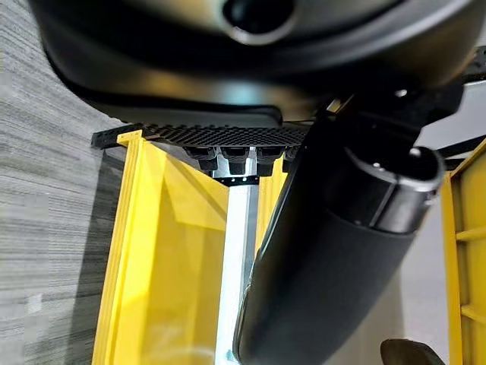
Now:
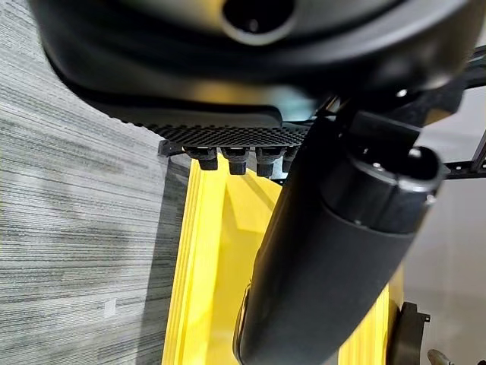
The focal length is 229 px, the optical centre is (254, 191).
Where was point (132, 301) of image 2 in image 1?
[61, 296]
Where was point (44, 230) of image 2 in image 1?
out of view
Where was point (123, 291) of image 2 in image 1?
[50, 286]
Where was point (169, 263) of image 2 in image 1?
[103, 258]
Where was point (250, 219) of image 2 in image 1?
[190, 213]
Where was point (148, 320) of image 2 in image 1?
[80, 316]
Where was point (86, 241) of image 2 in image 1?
[7, 232]
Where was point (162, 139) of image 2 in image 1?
[98, 131]
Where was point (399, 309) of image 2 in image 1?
hidden
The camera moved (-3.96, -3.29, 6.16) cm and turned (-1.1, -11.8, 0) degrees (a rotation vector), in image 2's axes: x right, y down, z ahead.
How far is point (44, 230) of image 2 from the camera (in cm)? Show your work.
Same point in image 1: out of view, so can't triangulate
Depth by eye ≈ 45.0 cm
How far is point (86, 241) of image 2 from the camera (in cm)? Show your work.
Same point in image 1: (7, 232)
Lens distortion: too large to triangulate
Depth by eye ≈ 50.5 cm
